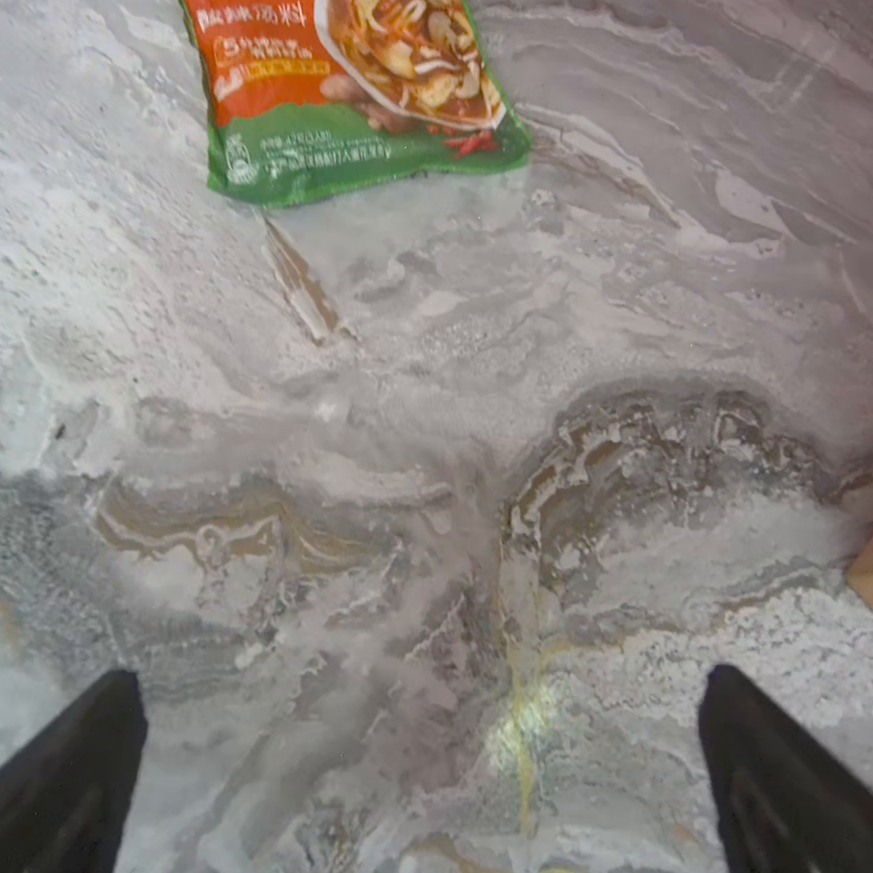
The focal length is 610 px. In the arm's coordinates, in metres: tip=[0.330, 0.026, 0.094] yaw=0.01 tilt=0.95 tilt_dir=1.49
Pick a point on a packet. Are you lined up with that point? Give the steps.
Packet: pixel (352, 94)
Going straight down, the gripper lands at: (372, 698)
Offset right in the image ≈ -0.013 m
Offset up in the image ≈ 0.189 m
Image right, in the arm's axes = (cos(yaw), sin(yaw)) = (cos(0.01), sin(0.01)) = (1.000, 0.010)
Image up, in the arm's axes = (-sin(yaw), cos(yaw)) = (-0.010, 1.000)
Move = offset right × image right + offset up × image up = -0.013 × (1.000, 0.010) + 0.189 × (-0.010, 1.000) = (-0.015, 0.189) m
New position = tip + move = (0.330, 0.026) + (-0.015, 0.189) = (0.315, 0.215) m
Distance to move = √((-0.015)² + 0.189²) = 0.190 m
Lined up (within 0.02 m)? 0.190 ≥ 0.02, so no
